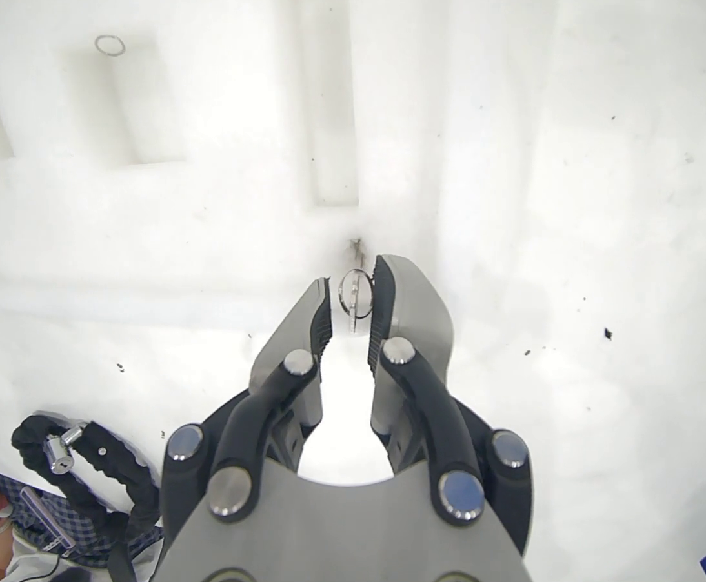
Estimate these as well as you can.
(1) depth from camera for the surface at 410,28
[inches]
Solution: Roughly 4 in.
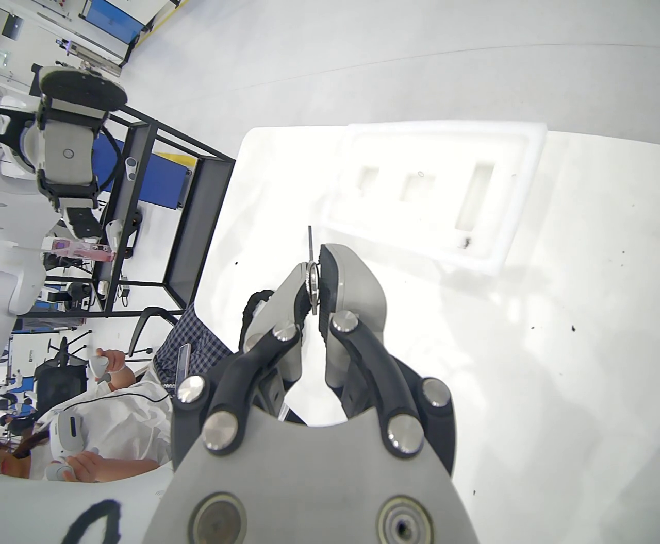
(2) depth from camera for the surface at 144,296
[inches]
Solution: Roughly 101 in.
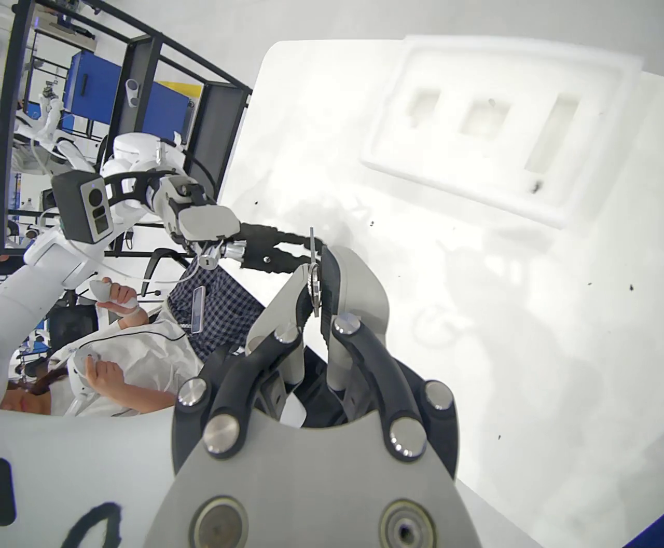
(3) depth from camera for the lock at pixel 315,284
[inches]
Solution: Roughly 4 in.
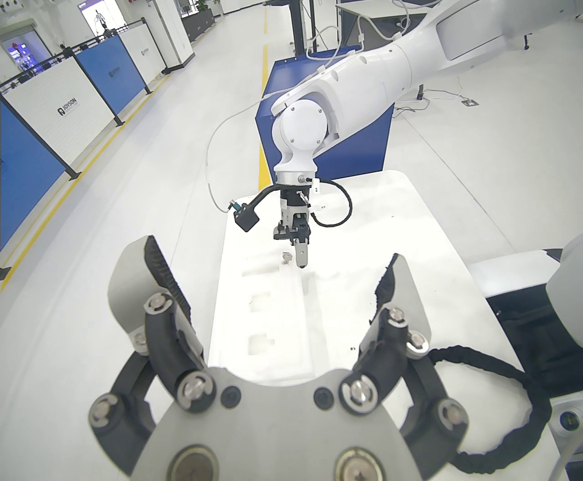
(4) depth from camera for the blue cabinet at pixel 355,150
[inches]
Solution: Roughly 28 in.
